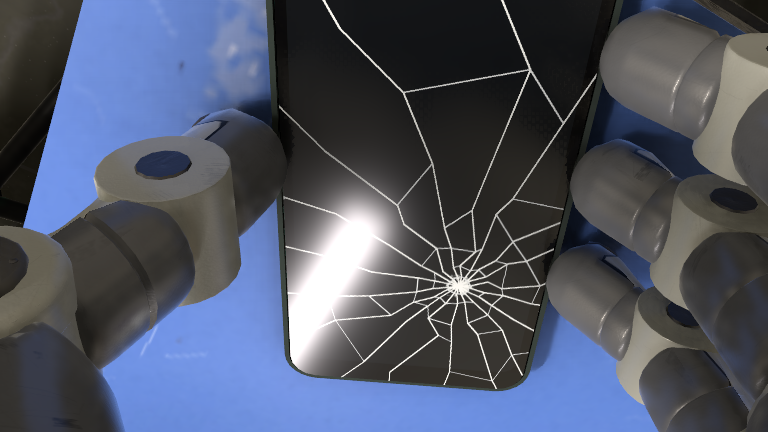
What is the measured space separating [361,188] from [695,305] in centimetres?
7.9

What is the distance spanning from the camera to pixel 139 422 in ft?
0.773

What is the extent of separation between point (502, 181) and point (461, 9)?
0.142 feet

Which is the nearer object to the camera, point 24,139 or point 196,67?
point 196,67

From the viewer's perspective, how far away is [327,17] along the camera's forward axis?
14.1 centimetres

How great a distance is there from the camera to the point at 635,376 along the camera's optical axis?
153mm

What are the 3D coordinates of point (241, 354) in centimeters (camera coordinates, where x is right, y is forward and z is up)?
(-4.6, 21.3, -4.4)

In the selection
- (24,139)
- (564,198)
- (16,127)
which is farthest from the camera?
(16,127)

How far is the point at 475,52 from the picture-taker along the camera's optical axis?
143mm

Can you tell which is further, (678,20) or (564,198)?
(564,198)

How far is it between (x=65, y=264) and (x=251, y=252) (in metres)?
0.086

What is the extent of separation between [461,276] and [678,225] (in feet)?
0.202

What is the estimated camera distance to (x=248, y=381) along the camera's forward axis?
0.722 ft

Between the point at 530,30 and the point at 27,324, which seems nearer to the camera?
the point at 27,324

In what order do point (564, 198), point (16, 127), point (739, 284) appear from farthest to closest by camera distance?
1. point (16, 127)
2. point (564, 198)
3. point (739, 284)

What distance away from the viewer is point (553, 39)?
0.141m

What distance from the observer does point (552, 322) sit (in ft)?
0.649

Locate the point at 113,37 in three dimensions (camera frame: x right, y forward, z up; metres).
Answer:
(-0.063, 0.155, 0.041)

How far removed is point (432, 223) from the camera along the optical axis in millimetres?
169

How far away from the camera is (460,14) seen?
0.139m

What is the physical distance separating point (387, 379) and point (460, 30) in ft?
0.361

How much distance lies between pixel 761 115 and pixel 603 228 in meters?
0.049

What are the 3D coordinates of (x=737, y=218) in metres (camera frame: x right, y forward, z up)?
(0.067, 0.126, 0.000)
